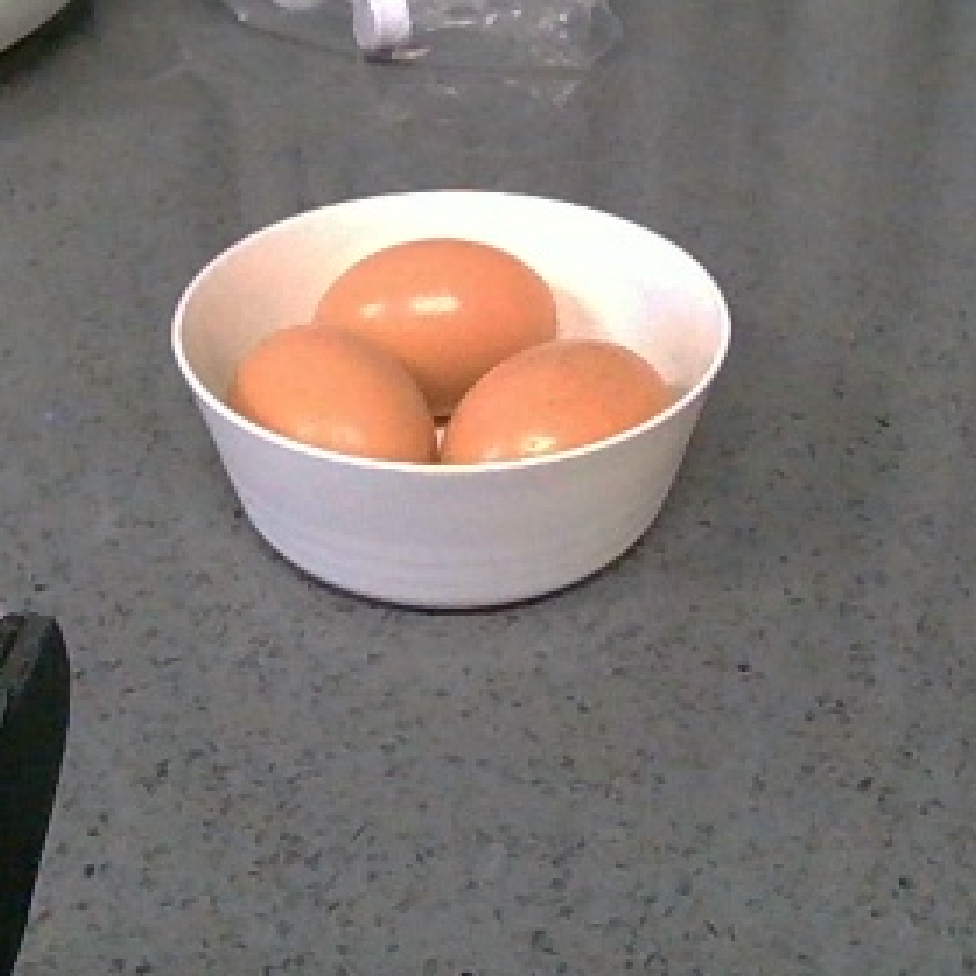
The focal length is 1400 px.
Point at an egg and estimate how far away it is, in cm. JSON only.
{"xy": [568, 393], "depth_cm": 27.9}
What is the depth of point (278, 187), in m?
0.47
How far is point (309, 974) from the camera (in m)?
0.21
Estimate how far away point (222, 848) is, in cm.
23.5
